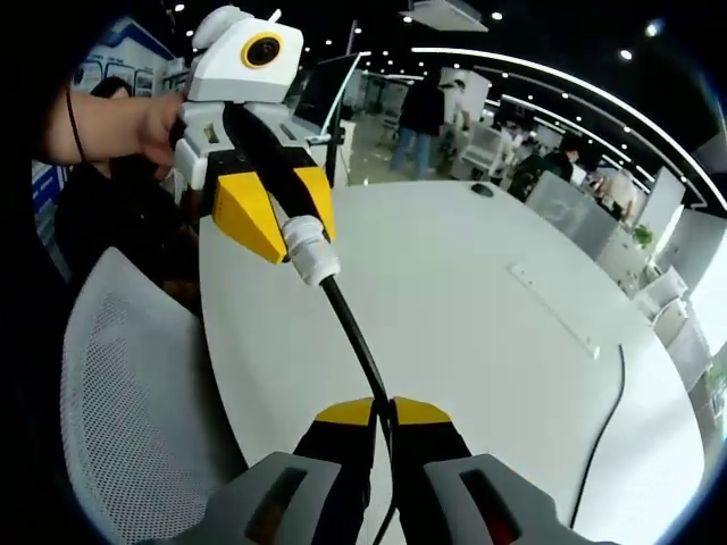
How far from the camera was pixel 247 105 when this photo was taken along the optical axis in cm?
11.9

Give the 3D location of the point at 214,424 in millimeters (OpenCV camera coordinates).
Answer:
(-183, 162, 194)

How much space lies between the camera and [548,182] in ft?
2.714

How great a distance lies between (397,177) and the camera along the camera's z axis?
2.888 metres

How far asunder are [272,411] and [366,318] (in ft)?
0.577

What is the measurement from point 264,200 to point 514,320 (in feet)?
1.377

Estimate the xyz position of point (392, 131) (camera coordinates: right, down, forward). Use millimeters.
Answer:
(343, -2874, 3915)

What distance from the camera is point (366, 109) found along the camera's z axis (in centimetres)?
423.2

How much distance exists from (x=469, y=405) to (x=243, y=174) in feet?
1.037

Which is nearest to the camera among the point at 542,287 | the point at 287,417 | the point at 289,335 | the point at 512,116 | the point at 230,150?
the point at 230,150

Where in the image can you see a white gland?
(309, 248)

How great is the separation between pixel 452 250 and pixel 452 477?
0.486m

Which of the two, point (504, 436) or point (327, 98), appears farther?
point (327, 98)

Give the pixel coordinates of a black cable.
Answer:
(352, 330)

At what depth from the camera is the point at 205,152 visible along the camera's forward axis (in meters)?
0.084

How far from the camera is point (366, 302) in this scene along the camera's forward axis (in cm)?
35.1

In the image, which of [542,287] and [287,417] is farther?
[542,287]

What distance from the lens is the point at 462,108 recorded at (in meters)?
2.716

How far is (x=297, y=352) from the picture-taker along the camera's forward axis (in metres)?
0.274
